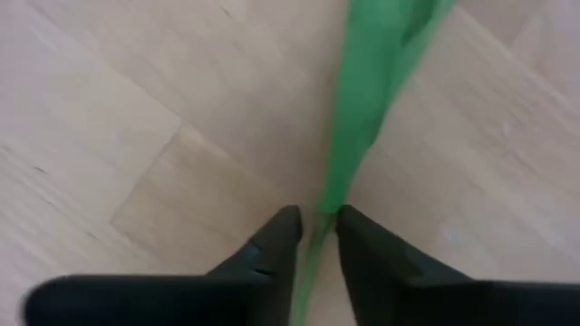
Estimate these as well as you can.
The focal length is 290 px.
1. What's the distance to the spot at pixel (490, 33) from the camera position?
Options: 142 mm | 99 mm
99 mm
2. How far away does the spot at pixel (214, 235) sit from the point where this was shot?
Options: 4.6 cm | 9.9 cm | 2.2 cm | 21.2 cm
9.9 cm
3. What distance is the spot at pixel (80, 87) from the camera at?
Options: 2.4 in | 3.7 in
3.7 in
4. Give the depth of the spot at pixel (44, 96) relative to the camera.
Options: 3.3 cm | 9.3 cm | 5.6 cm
9.3 cm
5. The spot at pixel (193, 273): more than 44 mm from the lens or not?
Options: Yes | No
Yes
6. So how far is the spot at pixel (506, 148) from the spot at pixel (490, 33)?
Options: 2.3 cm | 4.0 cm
4.0 cm
